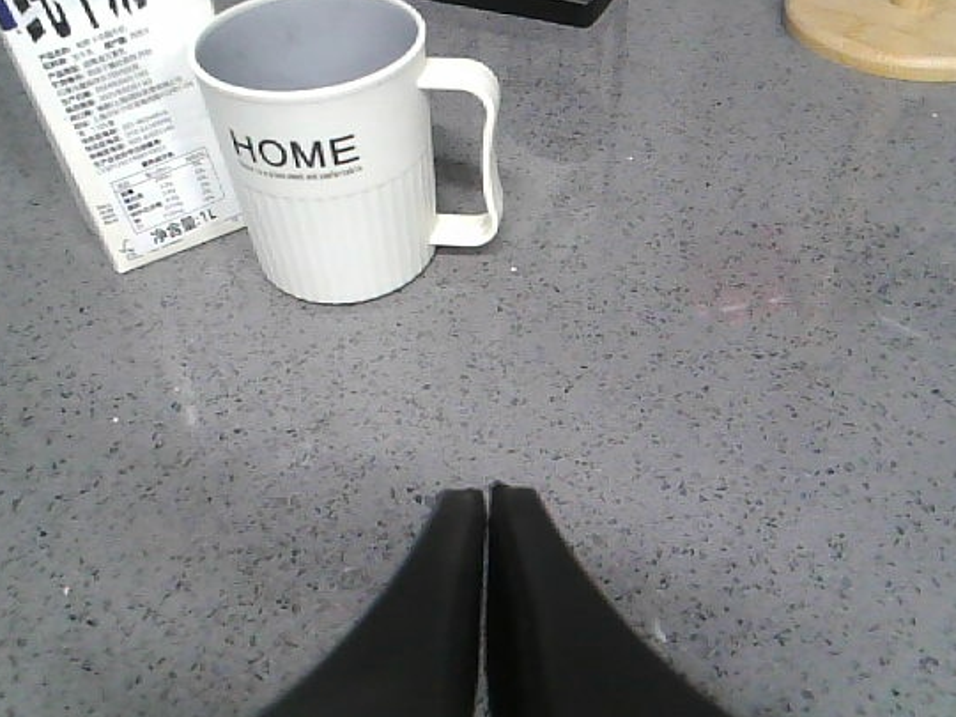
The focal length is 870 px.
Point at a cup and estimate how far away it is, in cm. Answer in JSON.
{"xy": [333, 213], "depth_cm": 31.7}
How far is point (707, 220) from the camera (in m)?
0.38
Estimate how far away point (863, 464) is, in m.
0.29
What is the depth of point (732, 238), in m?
0.37
